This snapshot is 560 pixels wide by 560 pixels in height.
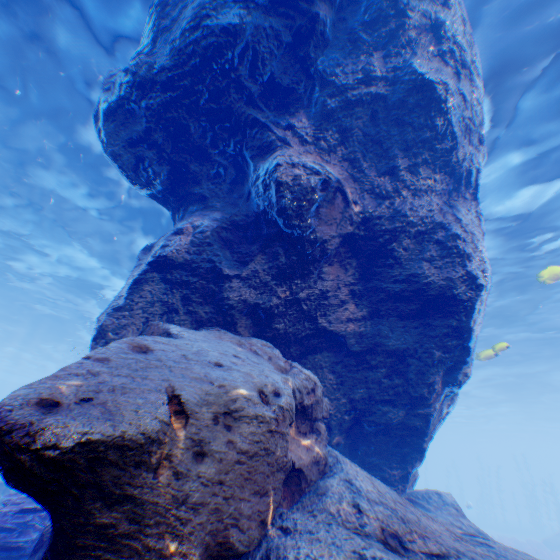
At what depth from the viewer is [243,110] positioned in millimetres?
5280

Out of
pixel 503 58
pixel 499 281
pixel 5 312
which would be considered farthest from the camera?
pixel 5 312

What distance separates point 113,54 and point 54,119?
348cm

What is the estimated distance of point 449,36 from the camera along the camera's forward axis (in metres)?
5.71

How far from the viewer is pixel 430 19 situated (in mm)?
5640

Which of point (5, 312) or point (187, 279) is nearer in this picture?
point (187, 279)

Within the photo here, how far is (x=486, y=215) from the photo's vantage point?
11668 millimetres

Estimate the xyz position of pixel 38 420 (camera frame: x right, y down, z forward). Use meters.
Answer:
(-1.19, 0.70, 1.59)

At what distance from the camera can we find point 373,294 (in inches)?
219

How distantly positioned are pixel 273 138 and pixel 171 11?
8.04ft

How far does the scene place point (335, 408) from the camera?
5529 mm

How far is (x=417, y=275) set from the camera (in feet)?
17.3

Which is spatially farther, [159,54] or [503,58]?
[503,58]

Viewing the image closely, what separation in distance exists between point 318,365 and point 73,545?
4.30 meters

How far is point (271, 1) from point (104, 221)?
1258 cm

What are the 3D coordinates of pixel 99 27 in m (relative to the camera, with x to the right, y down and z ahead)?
(-4.34, -6.07, 8.15)

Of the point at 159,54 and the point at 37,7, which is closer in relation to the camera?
the point at 159,54

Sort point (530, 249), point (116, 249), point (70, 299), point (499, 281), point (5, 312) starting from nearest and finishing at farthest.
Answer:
point (530, 249), point (499, 281), point (116, 249), point (70, 299), point (5, 312)

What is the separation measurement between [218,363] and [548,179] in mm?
12171

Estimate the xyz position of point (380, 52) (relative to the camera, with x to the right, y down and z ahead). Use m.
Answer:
(1.69, -3.79, 5.49)

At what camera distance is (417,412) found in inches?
219

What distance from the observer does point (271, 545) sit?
92.2 inches

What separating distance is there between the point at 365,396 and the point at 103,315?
15.0 feet
